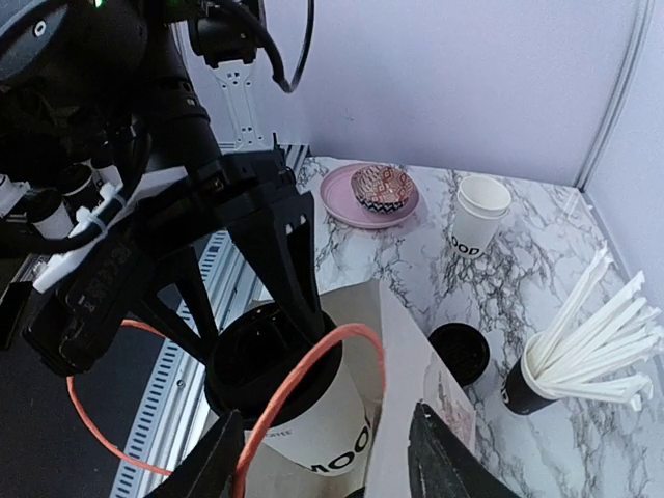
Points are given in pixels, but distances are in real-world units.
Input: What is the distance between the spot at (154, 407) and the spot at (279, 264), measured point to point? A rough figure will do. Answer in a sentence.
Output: The spot at (154, 407) and the spot at (279, 264) are 16 inches apart.
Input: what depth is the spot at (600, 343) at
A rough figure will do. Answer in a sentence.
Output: The spot at (600, 343) has a depth from the camera of 12 inches.
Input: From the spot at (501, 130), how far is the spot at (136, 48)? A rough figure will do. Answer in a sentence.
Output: distance from the spot at (501, 130) to the spot at (136, 48) is roughly 32 inches
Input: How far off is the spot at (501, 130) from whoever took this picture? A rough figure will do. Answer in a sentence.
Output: Relative to the camera, the spot at (501, 130) sits at a depth of 29 inches.
